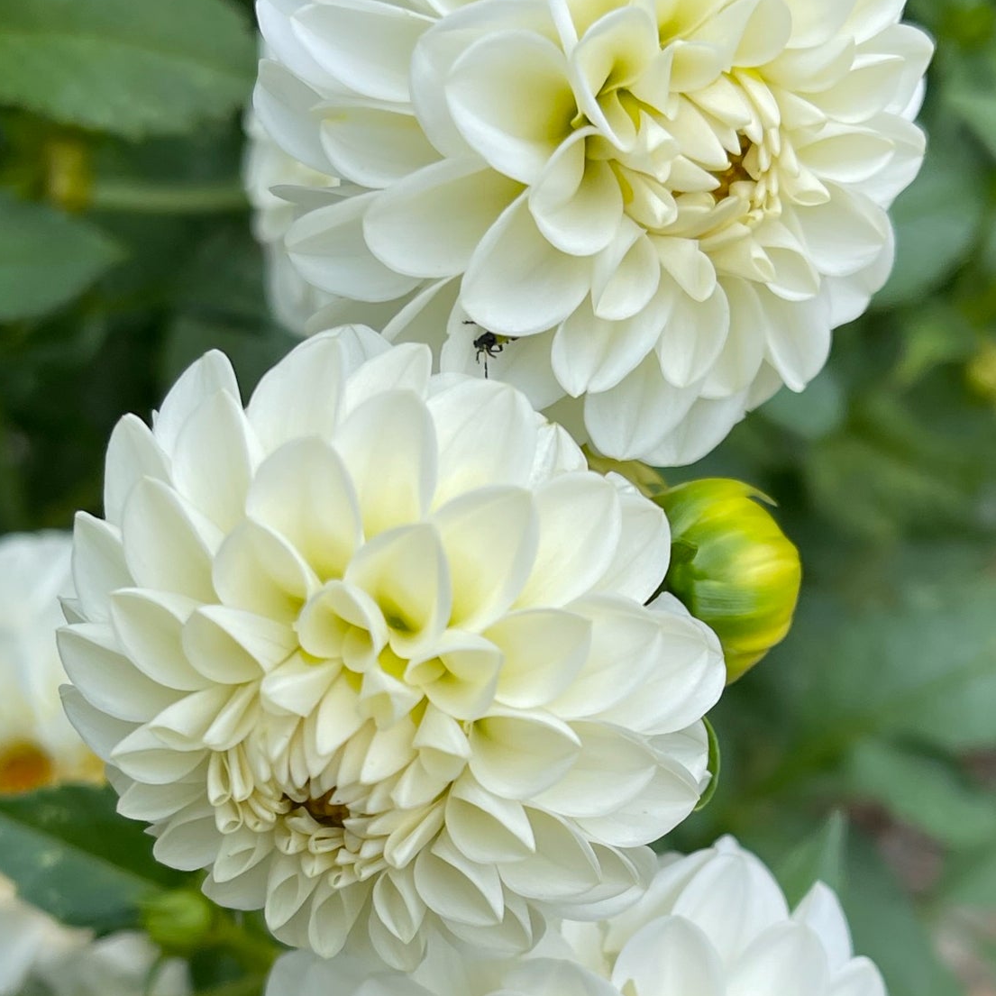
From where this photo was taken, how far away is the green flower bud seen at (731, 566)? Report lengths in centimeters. 30.2 cm
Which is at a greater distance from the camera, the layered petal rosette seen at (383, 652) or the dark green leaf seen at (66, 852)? the dark green leaf
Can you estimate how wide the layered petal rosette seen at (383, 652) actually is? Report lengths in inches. 3.5 in
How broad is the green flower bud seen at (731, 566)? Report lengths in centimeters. 1.9 cm
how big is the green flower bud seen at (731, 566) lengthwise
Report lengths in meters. 0.027 m
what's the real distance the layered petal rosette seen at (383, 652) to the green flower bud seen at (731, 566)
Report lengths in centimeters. 5.4 cm
